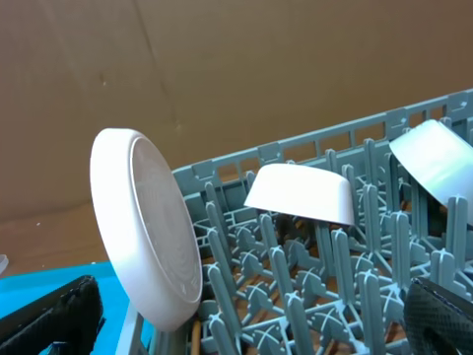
The lateral correction needed for the grey dish rack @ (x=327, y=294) is to the right.
The side-to-side move that centers the gripper on the small white cup @ (x=447, y=167) is 6.7in right.
Viewed through the wrist-mounted camera, the grey dish rack is displaced vertically from the gripper's boresight by 6.1in down.
The gripper's remaining advance to be level with the small white cup @ (x=447, y=167) is 7.3in.
